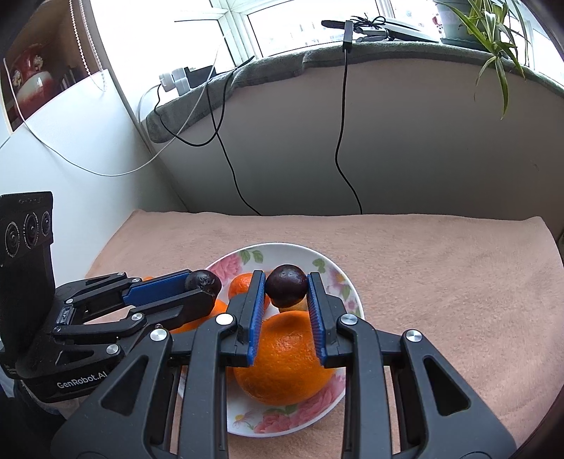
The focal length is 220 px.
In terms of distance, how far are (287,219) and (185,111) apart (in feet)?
1.041

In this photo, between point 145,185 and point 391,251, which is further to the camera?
point 145,185

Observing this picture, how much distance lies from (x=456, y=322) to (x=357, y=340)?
0.145 metres

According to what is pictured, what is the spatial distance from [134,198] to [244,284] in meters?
0.480

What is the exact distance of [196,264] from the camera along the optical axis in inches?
10.86

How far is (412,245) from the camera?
0.652 ft

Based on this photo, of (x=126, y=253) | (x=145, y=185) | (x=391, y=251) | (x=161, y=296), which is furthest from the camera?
(x=145, y=185)

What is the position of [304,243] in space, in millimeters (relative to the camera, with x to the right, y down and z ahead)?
(25, 23, 247)

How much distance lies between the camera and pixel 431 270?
171 mm

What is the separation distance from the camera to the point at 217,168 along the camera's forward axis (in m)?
0.457

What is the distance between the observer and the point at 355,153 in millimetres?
333

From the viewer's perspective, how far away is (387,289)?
0.177 meters

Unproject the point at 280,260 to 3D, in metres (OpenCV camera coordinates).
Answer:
(-0.002, 0.037, 0.210)

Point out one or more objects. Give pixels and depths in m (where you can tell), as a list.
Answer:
- small yellowish fruit (297, 307)
- peach cloth (441, 275): 0.163 m

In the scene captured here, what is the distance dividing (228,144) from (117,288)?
34.6 centimetres

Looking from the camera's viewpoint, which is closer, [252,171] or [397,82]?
[397,82]

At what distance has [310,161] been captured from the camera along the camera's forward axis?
37.3 cm

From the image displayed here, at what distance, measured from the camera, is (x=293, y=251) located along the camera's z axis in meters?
0.205
